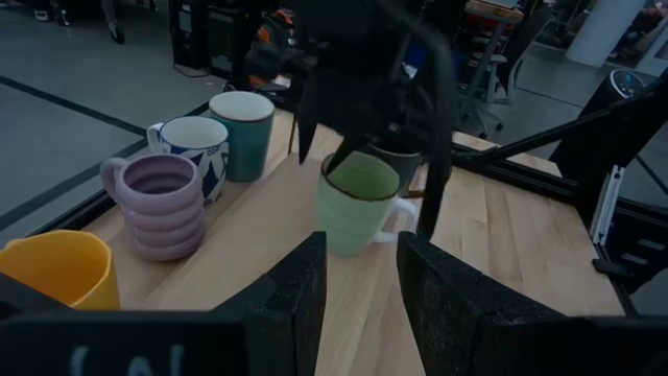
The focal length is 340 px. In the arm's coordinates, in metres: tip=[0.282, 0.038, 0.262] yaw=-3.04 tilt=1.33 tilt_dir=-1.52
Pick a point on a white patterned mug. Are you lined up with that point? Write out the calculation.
White patterned mug: at (191, 136)
Going straight down, the gripper lands: below the image
Error right in the image ~ -0.169 m
Error up in the image ~ 0.314 m
Image right, in the arm's axes = (cos(yaw), sin(yaw)) = (cos(-3.04), sin(-3.04)) = (-0.995, -0.101)
Image up, in the arm's axes = (-sin(yaw), cos(yaw)) = (0.101, -0.995)
Move = error right * image right + error up * image up = -0.169 * (-0.995, -0.101) + 0.314 * (0.101, -0.995) = (0.200, -0.295) m
Goal = tip + move = (0.282, 0.038) + (0.200, -0.295) = (0.482, -0.257) m
Length of the move = sqrt(0.200**2 + (-0.295)**2) = 0.356 m
Lined up (within 0.02 m)? 0.356 >= 0.02, so no
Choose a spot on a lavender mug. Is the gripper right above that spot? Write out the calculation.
Lavender mug: at (153, 183)
Going straight down, the gripper lands: below the image
Error right in the image ~ -0.190 m
Error up in the image ~ 0.248 m
Image right, in the arm's axes = (cos(yaw), sin(yaw)) = (cos(-3.04), sin(-3.04)) = (-0.995, -0.101)
Image up, in the arm's axes = (-sin(yaw), cos(yaw)) = (0.101, -0.995)
Move = error right * image right + error up * image up = -0.190 * (-0.995, -0.101) + 0.248 * (0.101, -0.995) = (0.214, -0.228) m
Goal = tip + move = (0.282, 0.038) + (0.214, -0.228) = (0.496, -0.190) m
Length of the move = sqrt(0.214**2 + (-0.228)**2) = 0.313 m
Lined up (within 0.02 m)? 0.313 >= 0.02, so no
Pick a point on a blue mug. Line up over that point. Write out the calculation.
Blue mug: at (242, 109)
Going straight down, the gripper lands: below the image
Error right in the image ~ -0.123 m
Error up in the image ~ 0.389 m
Image right, in the arm's axes = (cos(yaw), sin(yaw)) = (cos(-3.04), sin(-3.04)) = (-0.995, -0.101)
Image up, in the arm's axes = (-sin(yaw), cos(yaw)) = (0.101, -0.995)
Move = error right * image right + error up * image up = -0.123 * (-0.995, -0.101) + 0.389 * (0.101, -0.995) = (0.162, -0.375) m
Goal = tip + move = (0.282, 0.038) + (0.162, -0.375) = (0.444, -0.337) m
Length of the move = sqrt(0.162**2 + (-0.375)**2) = 0.408 m
Already lined up (within 0.02 m)? 0.408 >= 0.02, so no
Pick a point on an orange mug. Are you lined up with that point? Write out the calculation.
Orange mug: at (58, 261)
Going straight down, the gripper lands: below the image
Error right in the image ~ -0.220 m
Error up in the image ~ 0.128 m
Image right, in the arm's axes = (cos(yaw), sin(yaw)) = (cos(-3.04), sin(-3.04)) = (-0.995, -0.101)
Image up, in the arm's axes = (-sin(yaw), cos(yaw)) = (0.101, -0.995)
Move = error right * image right + error up * image up = -0.220 * (-0.995, -0.101) + 0.128 * (0.101, -0.995) = (0.232, -0.105) m
Goal = tip + move = (0.282, 0.038) + (0.232, -0.105) = (0.514, -0.067) m
Length of the move = sqrt(0.232**2 + (-0.105)**2) = 0.255 m
Lined up (within 0.02 m)? 0.255 >= 0.02, so no
